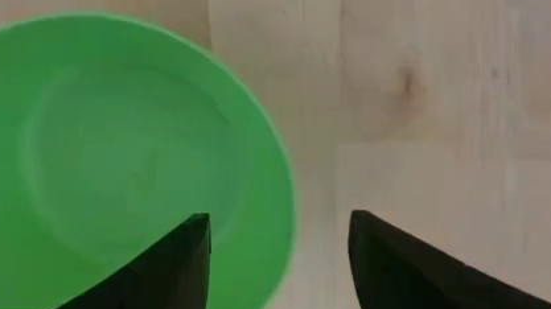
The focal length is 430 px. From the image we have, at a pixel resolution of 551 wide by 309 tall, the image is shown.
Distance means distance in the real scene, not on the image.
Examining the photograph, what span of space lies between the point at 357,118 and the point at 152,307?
11.6cm

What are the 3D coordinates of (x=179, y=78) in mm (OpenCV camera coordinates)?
(-34, -27, 149)

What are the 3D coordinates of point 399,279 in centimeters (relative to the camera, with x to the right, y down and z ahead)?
(2.2, 2.3, 8.0)

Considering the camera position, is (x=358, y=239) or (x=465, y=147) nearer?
(x=358, y=239)

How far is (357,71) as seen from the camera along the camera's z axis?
15.4 cm

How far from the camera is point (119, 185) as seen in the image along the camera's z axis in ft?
0.528

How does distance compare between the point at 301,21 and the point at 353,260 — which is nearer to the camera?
the point at 353,260

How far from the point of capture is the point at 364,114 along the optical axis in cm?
16.0

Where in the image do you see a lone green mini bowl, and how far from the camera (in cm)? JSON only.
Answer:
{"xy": [97, 174], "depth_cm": 15.9}

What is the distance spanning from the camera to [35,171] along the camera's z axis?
6.16 inches

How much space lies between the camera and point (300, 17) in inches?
5.77

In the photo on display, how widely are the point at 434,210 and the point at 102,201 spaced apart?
0.430 ft

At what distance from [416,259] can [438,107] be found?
0.095 metres

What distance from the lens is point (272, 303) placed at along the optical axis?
0.184m

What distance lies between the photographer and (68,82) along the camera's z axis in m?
0.147

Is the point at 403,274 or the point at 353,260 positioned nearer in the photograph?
the point at 403,274

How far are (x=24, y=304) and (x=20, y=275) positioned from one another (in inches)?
0.43

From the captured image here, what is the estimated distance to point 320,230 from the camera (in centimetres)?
17.4
